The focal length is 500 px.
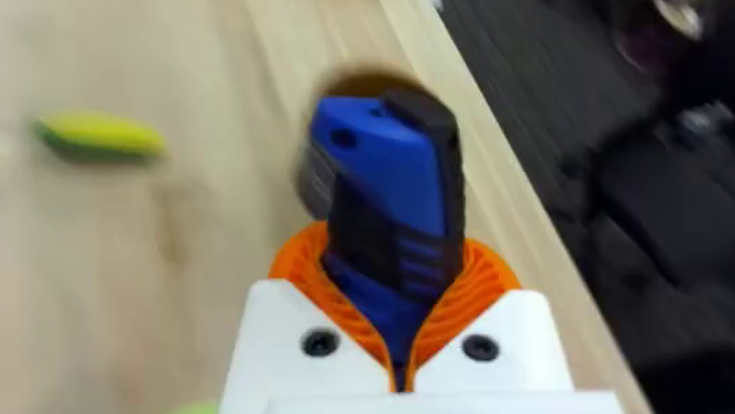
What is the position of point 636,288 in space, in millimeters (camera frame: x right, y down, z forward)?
(871, 262, 1598)

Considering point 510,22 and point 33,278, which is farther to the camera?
point 510,22

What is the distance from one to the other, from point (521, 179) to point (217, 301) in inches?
13.95

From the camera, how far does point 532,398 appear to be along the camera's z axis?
0.096 meters

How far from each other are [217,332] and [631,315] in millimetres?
1513

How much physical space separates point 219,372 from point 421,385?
29.8 centimetres

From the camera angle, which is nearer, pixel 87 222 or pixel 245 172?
pixel 87 222

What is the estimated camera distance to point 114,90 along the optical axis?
1.416 ft

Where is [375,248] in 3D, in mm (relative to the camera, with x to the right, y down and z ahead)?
(2, 12, 141)

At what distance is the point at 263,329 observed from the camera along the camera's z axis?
118 millimetres

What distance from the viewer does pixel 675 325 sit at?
159.3 cm

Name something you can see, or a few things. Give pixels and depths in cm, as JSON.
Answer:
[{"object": "screwdriver", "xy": [385, 211], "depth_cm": 13.6}, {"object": "vegetable", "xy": [100, 134], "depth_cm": 39.3}]

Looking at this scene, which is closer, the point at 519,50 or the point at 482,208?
the point at 482,208

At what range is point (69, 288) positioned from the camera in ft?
1.165

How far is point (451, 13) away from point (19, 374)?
184.9 centimetres

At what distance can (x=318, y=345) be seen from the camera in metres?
0.119

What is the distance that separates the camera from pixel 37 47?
0.423m

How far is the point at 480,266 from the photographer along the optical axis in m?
0.142
